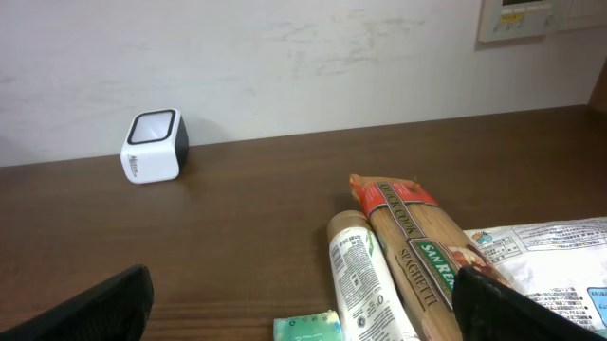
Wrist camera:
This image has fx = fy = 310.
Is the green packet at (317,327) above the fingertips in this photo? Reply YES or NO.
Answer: NO
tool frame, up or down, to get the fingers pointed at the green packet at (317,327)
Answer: down
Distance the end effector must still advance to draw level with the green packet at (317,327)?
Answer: 0.092 m
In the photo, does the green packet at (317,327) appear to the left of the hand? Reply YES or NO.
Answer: NO
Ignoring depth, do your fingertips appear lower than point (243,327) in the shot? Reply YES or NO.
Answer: NO
